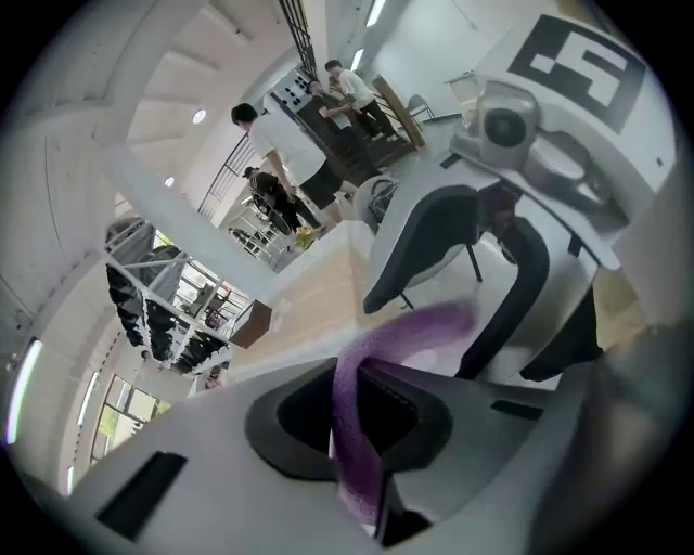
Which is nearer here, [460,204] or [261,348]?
[460,204]

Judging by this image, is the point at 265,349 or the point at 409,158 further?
the point at 409,158

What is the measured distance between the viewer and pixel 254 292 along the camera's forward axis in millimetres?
1360

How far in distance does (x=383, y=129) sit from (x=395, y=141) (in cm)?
43.8

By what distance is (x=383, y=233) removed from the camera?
4.19 inches

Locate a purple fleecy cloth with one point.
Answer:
(424, 330)

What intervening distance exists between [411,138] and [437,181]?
3.108m

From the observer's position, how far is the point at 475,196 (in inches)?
2.49

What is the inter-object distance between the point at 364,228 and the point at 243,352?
845 millimetres

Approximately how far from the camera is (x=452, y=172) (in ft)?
0.238

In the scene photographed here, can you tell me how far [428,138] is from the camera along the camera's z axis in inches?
84.41

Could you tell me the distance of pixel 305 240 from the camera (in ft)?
2.213

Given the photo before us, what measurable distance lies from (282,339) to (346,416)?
20.07 inches

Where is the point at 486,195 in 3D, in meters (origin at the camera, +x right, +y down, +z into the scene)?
(0.071, -0.040, 0.061)

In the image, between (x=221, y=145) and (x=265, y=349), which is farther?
(x=221, y=145)

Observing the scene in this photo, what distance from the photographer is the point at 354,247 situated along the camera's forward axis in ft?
2.026

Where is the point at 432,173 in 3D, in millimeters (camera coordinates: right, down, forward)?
(54, -63, 83)

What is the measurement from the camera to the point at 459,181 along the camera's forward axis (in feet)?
0.225
